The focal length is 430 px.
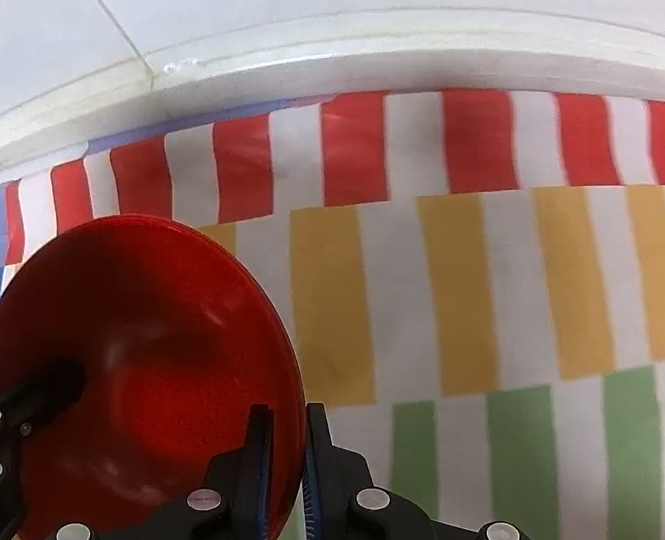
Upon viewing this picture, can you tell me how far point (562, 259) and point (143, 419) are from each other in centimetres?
22.0

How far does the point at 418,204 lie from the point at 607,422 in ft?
0.52

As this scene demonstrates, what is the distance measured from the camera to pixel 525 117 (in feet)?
0.73

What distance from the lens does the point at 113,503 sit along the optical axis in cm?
12.9

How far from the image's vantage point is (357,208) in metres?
0.23

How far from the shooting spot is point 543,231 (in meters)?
0.22

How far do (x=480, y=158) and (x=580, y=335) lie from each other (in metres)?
0.11

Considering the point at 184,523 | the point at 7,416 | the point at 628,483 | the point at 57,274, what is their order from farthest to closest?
the point at 628,483 > the point at 57,274 > the point at 7,416 > the point at 184,523

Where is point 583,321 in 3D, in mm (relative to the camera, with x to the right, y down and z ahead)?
(136, 25, 201)

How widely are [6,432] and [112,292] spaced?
0.207 ft

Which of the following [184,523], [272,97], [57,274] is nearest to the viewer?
[184,523]

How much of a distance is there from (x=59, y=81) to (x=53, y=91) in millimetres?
13

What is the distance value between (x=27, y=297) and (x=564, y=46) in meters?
0.30

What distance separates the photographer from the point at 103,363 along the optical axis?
0.15m

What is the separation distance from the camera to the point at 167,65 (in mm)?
231

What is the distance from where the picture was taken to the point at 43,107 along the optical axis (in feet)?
0.78

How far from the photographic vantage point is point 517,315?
207mm

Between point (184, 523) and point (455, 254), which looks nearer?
point (184, 523)

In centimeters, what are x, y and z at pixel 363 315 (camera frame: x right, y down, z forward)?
(1.6, 2.3, 21.6)

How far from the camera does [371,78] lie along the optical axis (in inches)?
9.21

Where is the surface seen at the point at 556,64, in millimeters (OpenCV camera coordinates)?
(139, -126, 214)

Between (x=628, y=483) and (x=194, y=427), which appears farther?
(x=628, y=483)

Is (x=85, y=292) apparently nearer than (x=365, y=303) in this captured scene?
Yes
